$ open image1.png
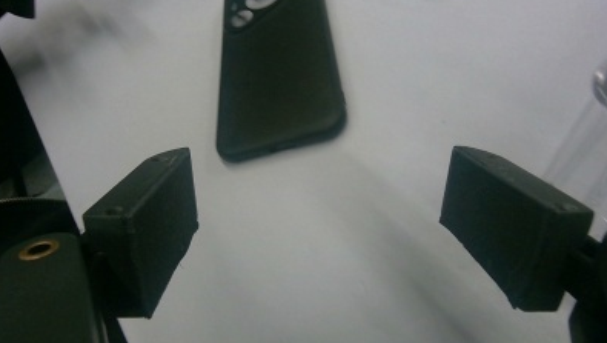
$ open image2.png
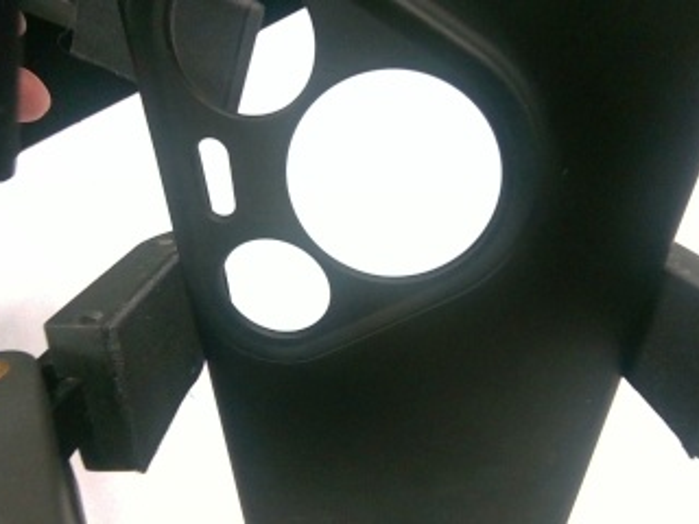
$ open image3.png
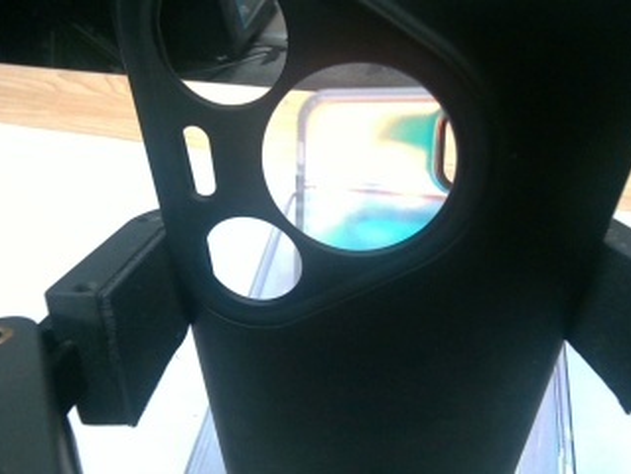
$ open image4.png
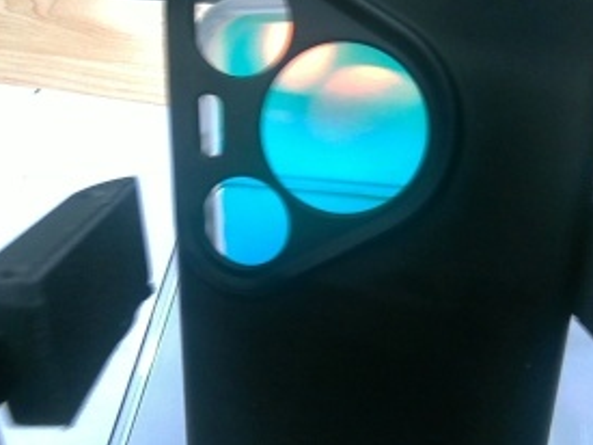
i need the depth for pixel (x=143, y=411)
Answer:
16.6 cm
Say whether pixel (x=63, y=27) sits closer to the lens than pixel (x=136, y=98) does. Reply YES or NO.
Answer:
NO
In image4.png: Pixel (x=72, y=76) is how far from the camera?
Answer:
28.9 cm
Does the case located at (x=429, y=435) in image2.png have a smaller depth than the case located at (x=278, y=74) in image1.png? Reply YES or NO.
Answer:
YES
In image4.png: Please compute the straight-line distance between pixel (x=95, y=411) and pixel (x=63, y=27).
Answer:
25.9 cm
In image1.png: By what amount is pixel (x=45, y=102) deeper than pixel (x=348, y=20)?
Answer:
7.7 cm
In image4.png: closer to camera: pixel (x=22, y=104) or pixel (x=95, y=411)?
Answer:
Pixel (x=95, y=411)
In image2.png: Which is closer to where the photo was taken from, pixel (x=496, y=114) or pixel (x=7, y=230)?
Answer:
Pixel (x=496, y=114)
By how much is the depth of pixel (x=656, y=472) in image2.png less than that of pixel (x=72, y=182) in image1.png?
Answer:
6.9 cm
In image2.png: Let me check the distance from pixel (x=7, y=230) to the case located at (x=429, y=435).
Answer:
36.5 cm
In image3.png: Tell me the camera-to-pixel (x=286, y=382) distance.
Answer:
8.8 cm
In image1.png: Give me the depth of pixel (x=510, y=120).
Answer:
15.4 cm
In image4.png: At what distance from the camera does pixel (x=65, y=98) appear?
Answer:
24.7 cm
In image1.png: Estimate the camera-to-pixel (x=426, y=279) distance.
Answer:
13.4 cm
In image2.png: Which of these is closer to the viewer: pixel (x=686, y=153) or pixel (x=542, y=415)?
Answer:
Pixel (x=686, y=153)
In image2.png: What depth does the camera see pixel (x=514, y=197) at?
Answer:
7.0 cm
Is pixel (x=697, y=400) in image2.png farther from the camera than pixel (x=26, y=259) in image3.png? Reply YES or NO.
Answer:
NO
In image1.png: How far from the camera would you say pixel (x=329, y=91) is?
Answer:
18.3 cm
